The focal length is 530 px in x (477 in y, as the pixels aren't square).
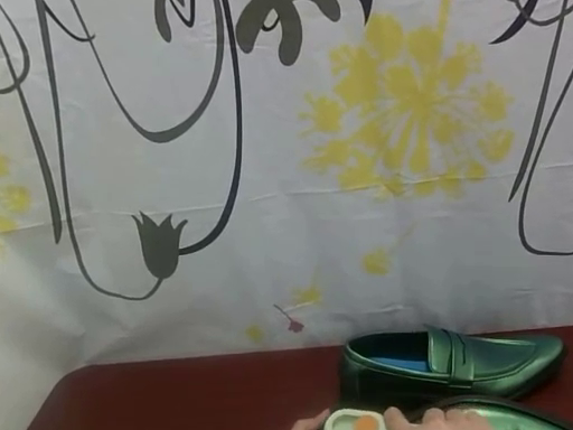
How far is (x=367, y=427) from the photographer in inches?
20.44

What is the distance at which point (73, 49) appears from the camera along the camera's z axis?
59.7 cm

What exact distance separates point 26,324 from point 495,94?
676mm

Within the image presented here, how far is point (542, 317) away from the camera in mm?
737

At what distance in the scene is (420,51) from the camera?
0.56 meters

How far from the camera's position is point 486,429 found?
1.510ft

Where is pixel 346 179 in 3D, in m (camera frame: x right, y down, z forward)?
(0.074, -0.048, 0.647)

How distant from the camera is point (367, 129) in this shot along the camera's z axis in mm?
616

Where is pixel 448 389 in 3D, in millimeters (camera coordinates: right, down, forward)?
(195, 232, 619)

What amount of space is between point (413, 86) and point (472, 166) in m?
0.13

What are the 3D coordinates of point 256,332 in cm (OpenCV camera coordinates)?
(-4.2, 19.0, 78.4)

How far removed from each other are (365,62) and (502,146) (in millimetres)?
195

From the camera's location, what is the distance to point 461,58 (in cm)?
55.8

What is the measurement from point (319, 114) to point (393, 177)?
124 millimetres

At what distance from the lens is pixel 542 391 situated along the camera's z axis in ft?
2.16

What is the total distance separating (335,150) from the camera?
2.058 ft
